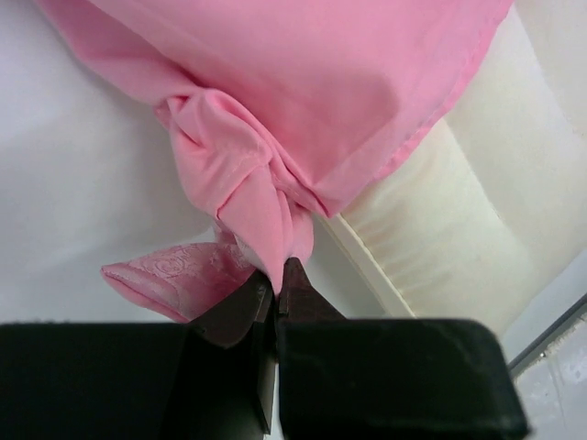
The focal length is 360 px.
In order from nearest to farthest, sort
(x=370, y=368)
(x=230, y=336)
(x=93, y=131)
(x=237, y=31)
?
(x=370, y=368) < (x=230, y=336) < (x=237, y=31) < (x=93, y=131)

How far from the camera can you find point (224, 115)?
12.8 centimetres

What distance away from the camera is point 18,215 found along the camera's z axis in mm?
188

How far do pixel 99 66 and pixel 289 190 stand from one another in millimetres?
98

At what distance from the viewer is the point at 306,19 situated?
127mm

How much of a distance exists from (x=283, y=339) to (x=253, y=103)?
0.398 feet

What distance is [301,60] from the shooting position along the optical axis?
5.09 inches

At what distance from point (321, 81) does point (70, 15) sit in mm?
106

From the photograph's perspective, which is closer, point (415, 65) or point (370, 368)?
point (370, 368)

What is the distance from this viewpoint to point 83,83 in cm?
18.3

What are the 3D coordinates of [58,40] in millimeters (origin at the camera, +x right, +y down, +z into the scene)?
(-117, -91, 174)

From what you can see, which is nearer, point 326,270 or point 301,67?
point 301,67

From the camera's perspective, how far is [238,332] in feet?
0.239

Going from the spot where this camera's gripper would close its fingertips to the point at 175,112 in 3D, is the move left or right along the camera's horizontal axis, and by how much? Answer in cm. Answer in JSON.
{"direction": "left", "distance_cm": 4.1}

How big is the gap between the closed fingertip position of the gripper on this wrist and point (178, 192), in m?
0.097

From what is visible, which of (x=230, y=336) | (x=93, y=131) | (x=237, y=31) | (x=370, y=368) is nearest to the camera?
(x=370, y=368)

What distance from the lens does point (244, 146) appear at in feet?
0.423

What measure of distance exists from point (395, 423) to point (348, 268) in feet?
0.797

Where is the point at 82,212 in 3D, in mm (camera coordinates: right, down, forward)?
(-119, -7, 198)

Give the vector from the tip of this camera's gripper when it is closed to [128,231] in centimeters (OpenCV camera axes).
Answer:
(-9.2, -1.3, 5.9)

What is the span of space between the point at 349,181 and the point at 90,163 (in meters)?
0.141

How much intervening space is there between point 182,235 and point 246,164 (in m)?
0.110

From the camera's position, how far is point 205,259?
13.7cm

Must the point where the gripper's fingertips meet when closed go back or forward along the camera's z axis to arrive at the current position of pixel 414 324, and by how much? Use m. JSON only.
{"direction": "back", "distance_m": 0.115}

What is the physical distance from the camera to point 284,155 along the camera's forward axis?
0.470ft

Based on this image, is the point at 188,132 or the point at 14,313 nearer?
the point at 188,132

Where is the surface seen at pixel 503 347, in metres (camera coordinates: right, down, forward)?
(0.210, 0.124, 0.359)
